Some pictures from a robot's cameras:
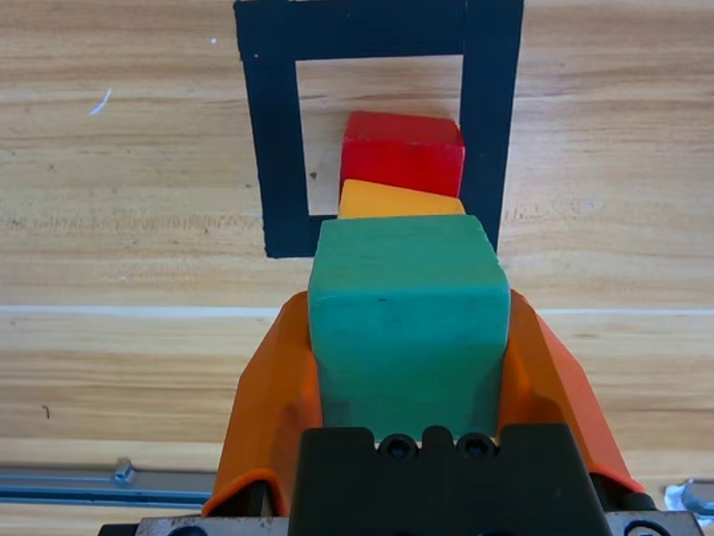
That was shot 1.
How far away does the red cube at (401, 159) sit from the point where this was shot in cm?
16.8 centimetres
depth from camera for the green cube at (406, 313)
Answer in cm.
10.6 centimetres
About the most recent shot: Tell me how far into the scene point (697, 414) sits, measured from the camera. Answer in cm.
26.3 centimetres
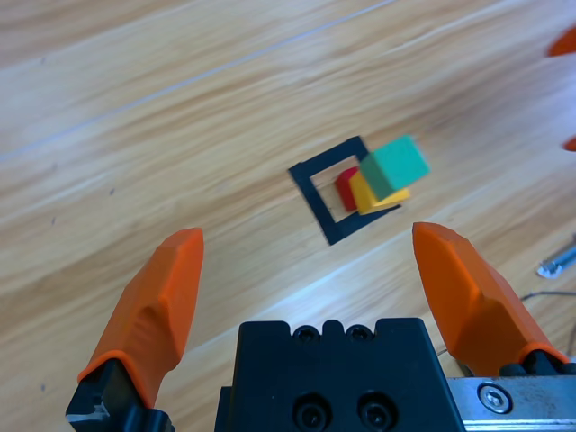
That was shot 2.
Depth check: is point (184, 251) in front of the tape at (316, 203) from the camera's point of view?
yep
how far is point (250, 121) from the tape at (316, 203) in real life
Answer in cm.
12.7 centimetres
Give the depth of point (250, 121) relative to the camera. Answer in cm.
42.8 centimetres
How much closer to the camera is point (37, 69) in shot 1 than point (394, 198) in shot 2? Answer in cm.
14.5 centimetres
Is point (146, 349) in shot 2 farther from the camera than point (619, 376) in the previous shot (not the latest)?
nope
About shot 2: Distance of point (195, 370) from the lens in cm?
36.4 centimetres
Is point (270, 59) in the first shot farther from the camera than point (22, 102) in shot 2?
nope
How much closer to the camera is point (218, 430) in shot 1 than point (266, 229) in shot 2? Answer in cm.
11.2 centimetres
